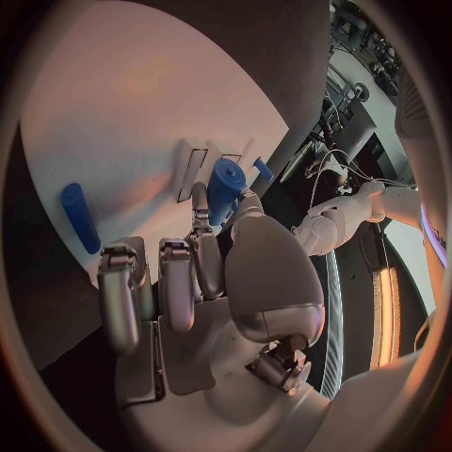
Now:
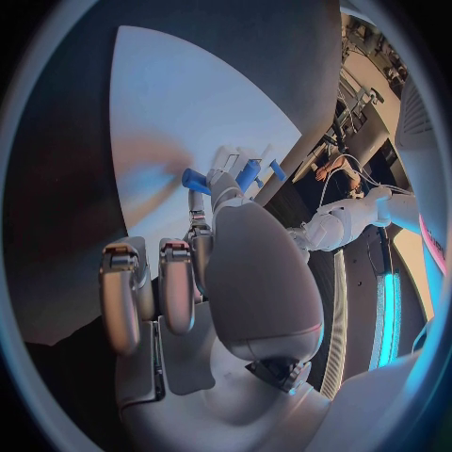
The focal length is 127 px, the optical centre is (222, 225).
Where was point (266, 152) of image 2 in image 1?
[248, 147]
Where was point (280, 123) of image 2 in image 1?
[263, 111]
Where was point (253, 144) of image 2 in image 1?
[230, 137]
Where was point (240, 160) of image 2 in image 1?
[211, 156]
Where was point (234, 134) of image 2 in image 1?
[198, 122]
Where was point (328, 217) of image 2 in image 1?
[320, 219]
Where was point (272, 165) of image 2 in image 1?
[257, 164]
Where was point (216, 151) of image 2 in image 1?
[175, 147]
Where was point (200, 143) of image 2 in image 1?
[147, 138]
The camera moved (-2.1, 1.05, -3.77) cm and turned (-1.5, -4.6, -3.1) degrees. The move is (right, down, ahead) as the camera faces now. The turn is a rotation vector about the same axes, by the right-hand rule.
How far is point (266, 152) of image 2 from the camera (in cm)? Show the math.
Same point in image 1: (248, 147)
Lens distortion: too large to triangulate
Estimated depth ≈ 20.3 cm
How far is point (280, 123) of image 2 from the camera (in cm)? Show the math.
Same point in image 1: (263, 111)
Lens distortion: too large to triangulate
Estimated depth ≈ 16.5 cm
